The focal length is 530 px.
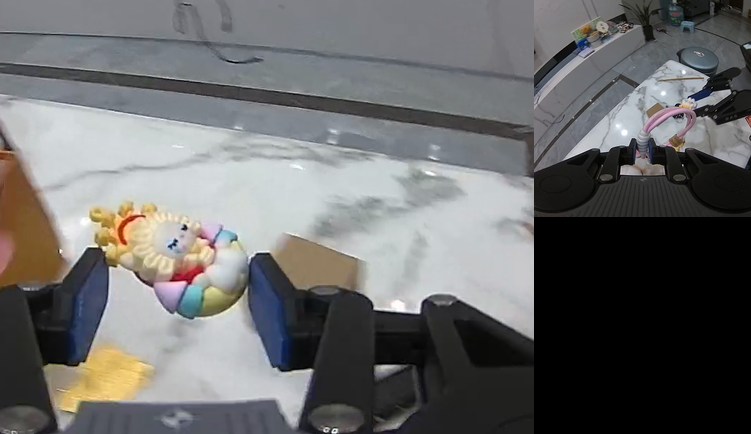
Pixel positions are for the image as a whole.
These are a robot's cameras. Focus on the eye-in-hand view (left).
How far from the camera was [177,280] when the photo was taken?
14.4 cm

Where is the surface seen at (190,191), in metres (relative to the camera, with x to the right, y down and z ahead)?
(-0.067, -0.023, 0.474)

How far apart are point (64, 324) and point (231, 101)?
1.22 metres

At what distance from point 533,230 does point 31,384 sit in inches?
16.38

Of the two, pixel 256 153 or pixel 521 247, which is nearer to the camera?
pixel 521 247

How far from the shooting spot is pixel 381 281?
38.7 cm

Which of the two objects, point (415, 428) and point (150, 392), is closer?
point (415, 428)

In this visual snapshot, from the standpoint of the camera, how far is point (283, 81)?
1319 mm

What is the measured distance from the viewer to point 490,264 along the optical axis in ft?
1.26

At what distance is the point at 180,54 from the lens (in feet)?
4.79

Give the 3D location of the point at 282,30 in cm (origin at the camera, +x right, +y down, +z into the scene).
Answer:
(4.9, -48.8, 137.0)

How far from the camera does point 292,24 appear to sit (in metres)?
1.35

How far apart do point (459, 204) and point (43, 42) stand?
1625 mm

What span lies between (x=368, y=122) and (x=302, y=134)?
0.15 m

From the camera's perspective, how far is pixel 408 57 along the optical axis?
51.16 inches

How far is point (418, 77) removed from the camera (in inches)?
50.03

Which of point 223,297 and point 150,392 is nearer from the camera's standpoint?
point 223,297
